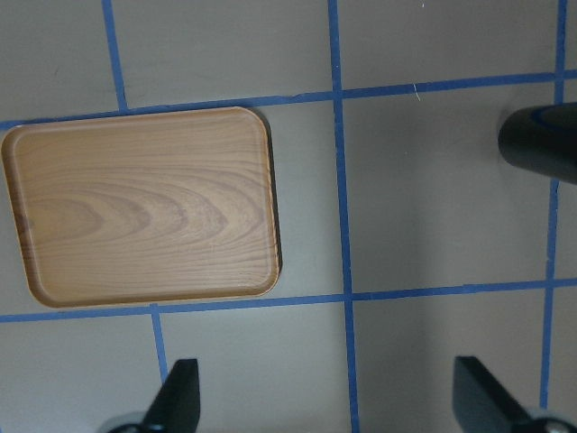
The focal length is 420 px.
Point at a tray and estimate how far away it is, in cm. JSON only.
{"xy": [147, 207], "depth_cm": 49.2}
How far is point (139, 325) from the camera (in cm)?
52.5
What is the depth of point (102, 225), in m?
0.498
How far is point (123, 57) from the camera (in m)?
0.459
